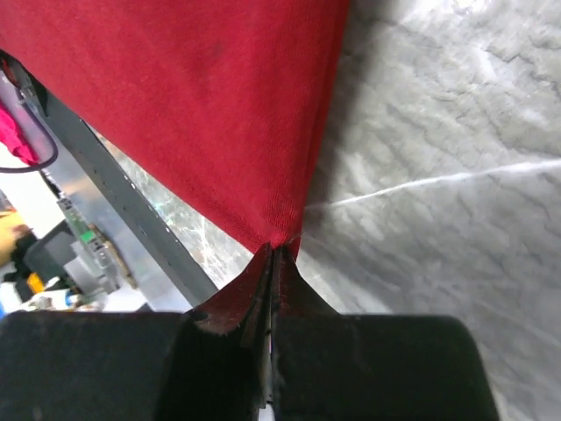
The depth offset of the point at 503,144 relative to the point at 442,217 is -2.2 cm.
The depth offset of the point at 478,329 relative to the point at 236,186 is -3.9 cm.
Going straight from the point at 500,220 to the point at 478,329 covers 4.4 cm.
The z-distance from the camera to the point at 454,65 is 7.2 cm.
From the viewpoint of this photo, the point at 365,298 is 14.4 cm away.
